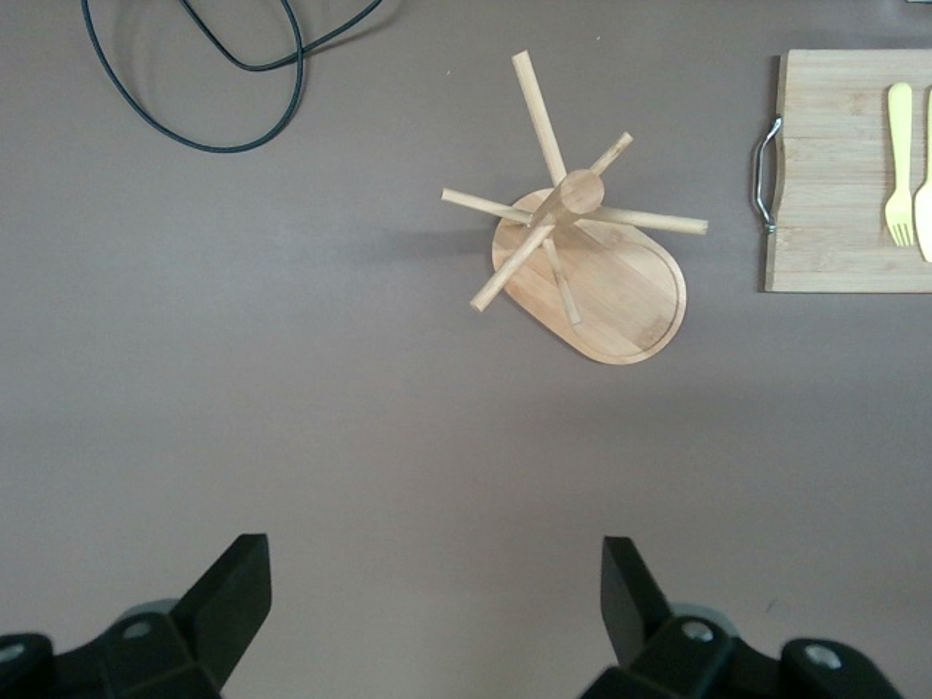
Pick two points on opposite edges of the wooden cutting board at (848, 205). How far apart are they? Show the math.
True size ≈ 23.7 cm
Opposite edges: (848, 51), (848, 291)
Size in pixels = 291 − 51 = 240 px
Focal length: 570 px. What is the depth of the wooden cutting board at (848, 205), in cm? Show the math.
Distance from the camera = focal length × true size / size in pixels = 570 × 23.7 / 240 = 56.3 cm
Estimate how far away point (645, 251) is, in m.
0.586
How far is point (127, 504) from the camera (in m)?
0.629
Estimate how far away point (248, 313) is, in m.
0.603
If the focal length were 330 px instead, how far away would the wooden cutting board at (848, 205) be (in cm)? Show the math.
Distance from the camera = focal length × true size / size in pixels = 330 × 23.7 / 240 = 32.6 cm
